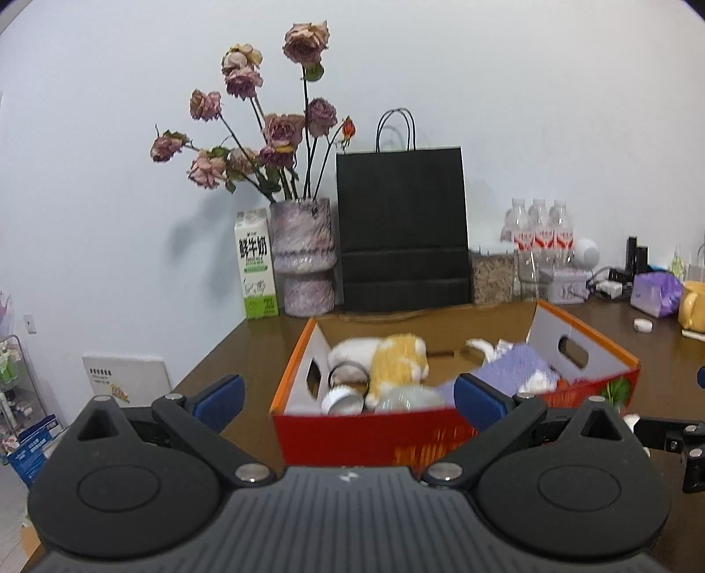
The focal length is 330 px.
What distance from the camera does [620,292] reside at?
602 mm

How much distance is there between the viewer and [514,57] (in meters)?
0.601

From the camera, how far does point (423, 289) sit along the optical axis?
65.0cm

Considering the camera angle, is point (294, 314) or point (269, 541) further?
point (294, 314)

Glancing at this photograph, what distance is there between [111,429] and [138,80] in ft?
3.478

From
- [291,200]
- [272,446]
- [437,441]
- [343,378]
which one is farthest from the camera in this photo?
[291,200]

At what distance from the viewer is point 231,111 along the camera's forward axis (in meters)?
0.690

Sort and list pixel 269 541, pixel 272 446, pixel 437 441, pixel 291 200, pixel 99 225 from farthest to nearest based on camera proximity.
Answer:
pixel 99 225
pixel 291 200
pixel 272 446
pixel 437 441
pixel 269 541

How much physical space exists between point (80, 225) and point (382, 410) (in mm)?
1094

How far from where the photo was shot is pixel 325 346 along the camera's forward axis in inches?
17.22

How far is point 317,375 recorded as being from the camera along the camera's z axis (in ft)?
1.170

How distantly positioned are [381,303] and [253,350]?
271 millimetres

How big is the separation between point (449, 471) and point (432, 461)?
20.0 cm

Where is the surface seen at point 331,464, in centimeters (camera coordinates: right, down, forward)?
(-1.4, 13.3, 23.4)

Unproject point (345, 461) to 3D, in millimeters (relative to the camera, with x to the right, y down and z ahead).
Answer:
(-4, 129, 232)

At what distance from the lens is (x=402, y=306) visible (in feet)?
2.170

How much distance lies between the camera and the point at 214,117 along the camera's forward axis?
1.740 feet

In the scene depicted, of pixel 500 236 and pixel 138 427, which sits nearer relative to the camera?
pixel 138 427

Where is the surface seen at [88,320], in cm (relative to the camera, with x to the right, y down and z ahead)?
(-89.5, 8.7, 86.5)

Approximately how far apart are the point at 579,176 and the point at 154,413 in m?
0.945

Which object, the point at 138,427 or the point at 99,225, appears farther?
the point at 99,225

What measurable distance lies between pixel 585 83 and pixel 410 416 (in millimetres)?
980

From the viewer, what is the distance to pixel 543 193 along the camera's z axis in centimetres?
68.9
